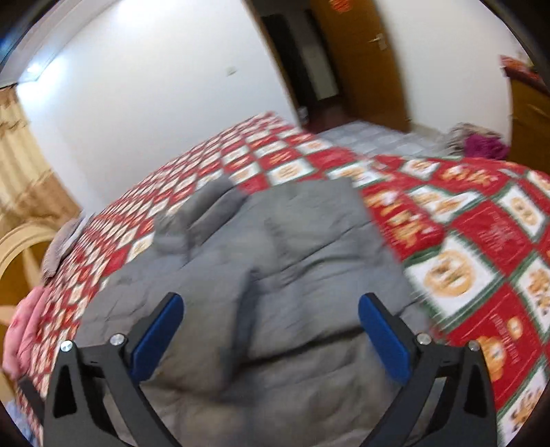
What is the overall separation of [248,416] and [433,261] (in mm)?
210

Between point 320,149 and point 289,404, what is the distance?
45.7cm

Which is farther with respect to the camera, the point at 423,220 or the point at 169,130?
the point at 169,130

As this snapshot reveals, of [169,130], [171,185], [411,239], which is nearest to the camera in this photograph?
[411,239]

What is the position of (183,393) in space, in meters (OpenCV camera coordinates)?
(-0.075, 0.140, 0.136)

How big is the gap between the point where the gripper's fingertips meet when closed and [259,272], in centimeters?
8.9

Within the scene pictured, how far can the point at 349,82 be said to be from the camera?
1830 mm

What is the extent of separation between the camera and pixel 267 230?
0.262 m

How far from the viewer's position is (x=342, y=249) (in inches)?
7.42

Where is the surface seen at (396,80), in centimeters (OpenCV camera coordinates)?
(108.5, -131.0, 119.4)

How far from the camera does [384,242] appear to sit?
16.9 cm

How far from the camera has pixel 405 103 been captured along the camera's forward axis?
4.316 feet

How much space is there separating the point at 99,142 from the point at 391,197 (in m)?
2.512

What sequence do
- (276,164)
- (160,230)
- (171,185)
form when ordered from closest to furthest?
(160,230)
(276,164)
(171,185)

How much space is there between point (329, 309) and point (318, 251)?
0.209 ft

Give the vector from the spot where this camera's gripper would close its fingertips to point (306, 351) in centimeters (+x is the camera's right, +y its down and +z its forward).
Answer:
(2.6, 4.9, 0.9)

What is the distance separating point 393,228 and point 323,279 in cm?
11.0

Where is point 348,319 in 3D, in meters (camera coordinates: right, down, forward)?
(0.058, 0.063, 0.140)

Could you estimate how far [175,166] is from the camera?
94.2cm

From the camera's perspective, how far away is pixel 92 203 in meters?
1.708

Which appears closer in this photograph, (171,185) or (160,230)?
(160,230)

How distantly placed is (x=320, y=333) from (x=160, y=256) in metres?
0.300

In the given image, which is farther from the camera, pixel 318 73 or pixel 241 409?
pixel 318 73

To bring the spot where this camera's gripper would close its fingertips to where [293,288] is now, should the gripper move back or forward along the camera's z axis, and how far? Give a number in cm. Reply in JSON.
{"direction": "forward", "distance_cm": 5.6}

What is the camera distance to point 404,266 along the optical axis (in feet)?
0.572

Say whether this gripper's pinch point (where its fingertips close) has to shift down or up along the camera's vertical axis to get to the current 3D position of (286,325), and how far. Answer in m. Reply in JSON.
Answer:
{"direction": "down", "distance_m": 0.037}

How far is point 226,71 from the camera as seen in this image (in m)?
1.530
